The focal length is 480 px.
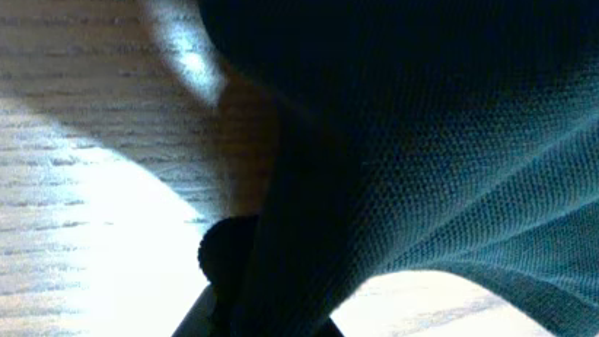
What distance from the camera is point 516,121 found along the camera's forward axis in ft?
0.267

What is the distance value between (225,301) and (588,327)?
0.465 ft

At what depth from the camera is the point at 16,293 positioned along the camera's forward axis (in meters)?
0.106

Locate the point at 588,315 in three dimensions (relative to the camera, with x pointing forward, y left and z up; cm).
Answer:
(16.6, -9.4, -4.8)

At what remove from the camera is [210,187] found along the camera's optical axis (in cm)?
10.0

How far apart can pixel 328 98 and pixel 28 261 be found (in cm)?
7.5

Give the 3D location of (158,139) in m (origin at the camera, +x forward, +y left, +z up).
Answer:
(0.088, 0.027, 0.006)

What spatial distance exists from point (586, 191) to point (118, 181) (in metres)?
0.100

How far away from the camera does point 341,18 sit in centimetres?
8.0

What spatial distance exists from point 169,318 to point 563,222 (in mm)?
110

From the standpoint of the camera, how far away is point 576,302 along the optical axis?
0.160m

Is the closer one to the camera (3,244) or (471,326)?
(3,244)

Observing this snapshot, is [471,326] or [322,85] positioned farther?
[471,326]

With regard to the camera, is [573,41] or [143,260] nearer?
[573,41]

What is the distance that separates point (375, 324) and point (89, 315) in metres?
0.088

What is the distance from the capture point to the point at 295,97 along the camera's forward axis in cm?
8.3

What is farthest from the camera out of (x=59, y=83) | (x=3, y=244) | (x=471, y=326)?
(x=471, y=326)

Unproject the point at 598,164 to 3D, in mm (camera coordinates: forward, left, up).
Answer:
(106, -63, 1)

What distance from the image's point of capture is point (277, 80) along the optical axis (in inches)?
3.21

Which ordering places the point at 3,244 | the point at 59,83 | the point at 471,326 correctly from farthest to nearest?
the point at 471,326, the point at 3,244, the point at 59,83

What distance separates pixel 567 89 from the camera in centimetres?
8.4

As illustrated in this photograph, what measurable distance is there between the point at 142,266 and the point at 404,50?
0.076 meters

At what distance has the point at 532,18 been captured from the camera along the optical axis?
8.4cm
